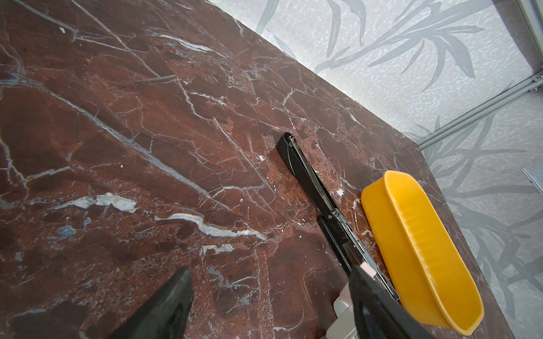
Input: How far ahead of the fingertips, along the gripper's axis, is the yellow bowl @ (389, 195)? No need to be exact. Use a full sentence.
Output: Along the tool axis, the yellow bowl @ (389, 195) sits beyond the tool tip by 208 millimetres.
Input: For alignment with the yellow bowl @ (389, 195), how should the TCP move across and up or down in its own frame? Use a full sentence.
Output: It's 206 millimetres right and 97 millimetres down in the gripper's frame.
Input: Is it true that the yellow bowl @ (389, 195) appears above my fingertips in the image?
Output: Yes.
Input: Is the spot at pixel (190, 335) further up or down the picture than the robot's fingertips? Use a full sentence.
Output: In the picture, the spot at pixel (190, 335) appears further down.
